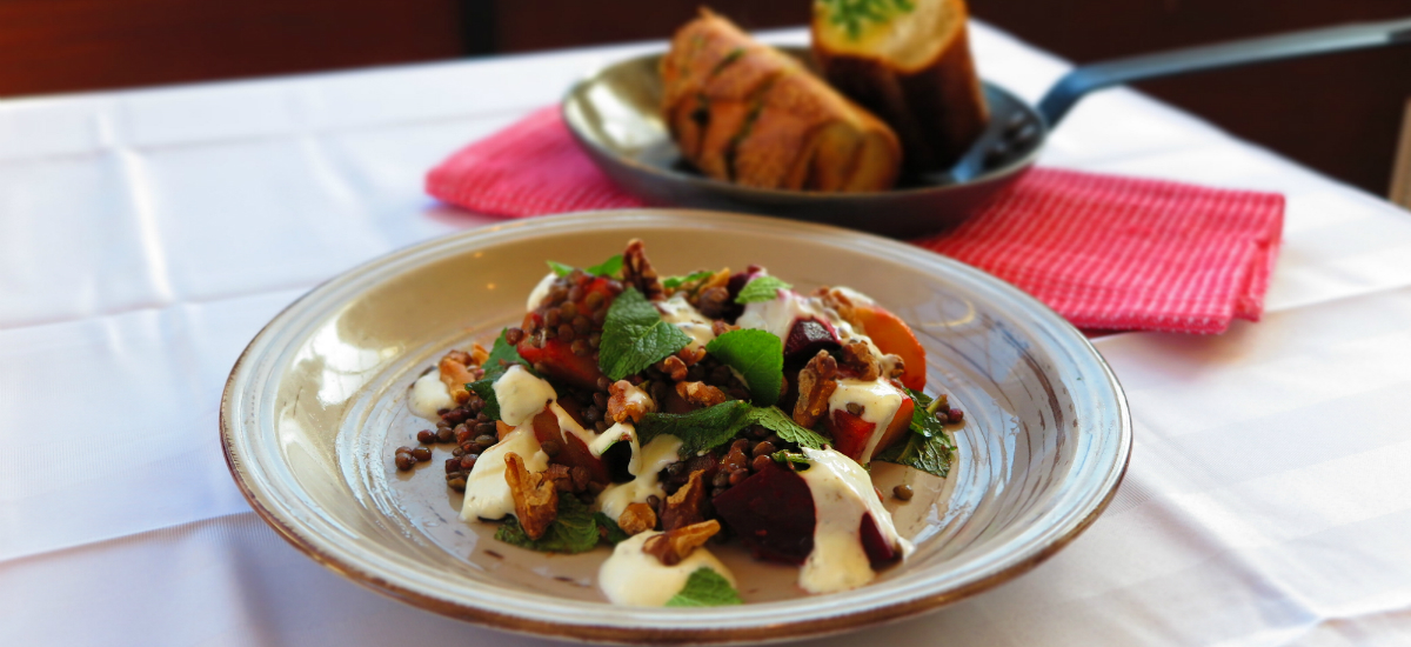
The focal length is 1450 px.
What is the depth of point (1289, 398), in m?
0.480
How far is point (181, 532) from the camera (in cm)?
41.0
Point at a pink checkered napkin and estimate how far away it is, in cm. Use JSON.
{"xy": [1011, 234], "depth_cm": 62.1}
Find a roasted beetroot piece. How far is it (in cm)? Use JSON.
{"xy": [770, 514], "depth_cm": 38.1}
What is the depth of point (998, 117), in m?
0.693
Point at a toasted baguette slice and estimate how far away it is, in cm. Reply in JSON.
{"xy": [767, 118], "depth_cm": 62.0}
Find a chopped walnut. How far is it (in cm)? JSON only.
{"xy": [530, 497], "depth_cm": 39.0}
